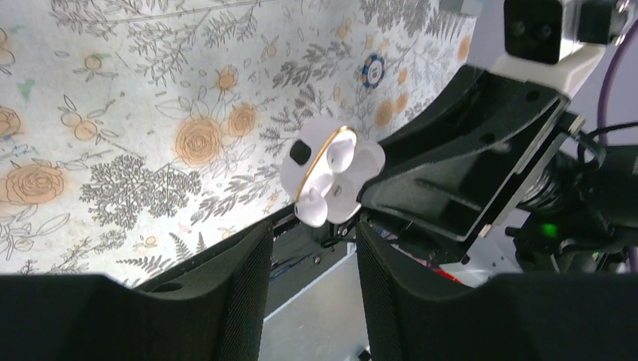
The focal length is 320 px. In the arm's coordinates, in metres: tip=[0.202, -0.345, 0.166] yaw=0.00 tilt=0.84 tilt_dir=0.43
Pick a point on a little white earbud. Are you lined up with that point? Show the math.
Little white earbud: at (339, 154)
Going straight down, the gripper lands at: (170, 131)
Offset right in the image: about 0.038 m
Offset up in the image: about 0.015 m (measured parallel to the ground, though from here the point appears below the landing spot)
Image right, in the arm's axes = (cos(yaw), sin(yaw)) = (cos(0.00), sin(0.00)) = (1.000, 0.000)
Image up, in the arm's axes = (-sin(yaw), cos(yaw)) = (0.000, 1.000)
Move = offset right * image right + offset up * image up = 0.038 * (1.000, 0.000) + 0.015 * (0.000, 1.000) = (0.038, 0.015) m
New position = tip + move = (0.202, -0.345) + (0.038, 0.015) = (0.240, -0.330) m
Length of the move = sqrt(0.038^2 + 0.015^2) = 0.041 m
Lined up (within 0.02 m)? 0.041 >= 0.02, so no
